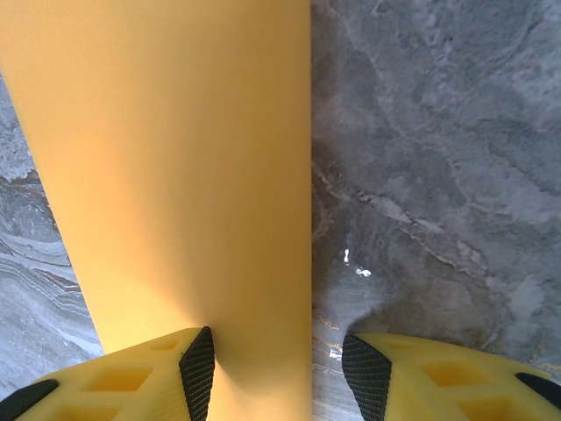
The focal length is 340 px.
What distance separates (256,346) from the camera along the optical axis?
0.099 metres

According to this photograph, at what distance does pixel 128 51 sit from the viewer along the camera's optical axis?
73mm

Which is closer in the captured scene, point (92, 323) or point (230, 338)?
point (230, 338)

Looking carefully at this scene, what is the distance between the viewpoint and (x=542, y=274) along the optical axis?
65 millimetres

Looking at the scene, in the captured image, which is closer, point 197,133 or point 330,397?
point 197,133

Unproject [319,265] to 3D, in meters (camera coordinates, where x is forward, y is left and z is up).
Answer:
(0.082, -0.009, -0.013)

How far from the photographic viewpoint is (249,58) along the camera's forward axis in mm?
64

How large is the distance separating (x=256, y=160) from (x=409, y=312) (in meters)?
0.049

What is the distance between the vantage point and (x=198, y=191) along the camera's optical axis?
0.082 metres

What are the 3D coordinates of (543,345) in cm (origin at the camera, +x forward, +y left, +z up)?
(7.1, -5.5, -2.8)

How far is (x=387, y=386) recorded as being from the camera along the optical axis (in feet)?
0.235

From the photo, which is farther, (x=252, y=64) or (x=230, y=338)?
(x=230, y=338)

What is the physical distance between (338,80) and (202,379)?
0.255 ft

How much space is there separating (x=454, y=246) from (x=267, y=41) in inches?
2.11

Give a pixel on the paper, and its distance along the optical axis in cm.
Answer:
[175, 158], 8.0 cm

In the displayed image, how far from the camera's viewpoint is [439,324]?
7.7cm

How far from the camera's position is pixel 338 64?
0.200 ft

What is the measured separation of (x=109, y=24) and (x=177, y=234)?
0.165 ft
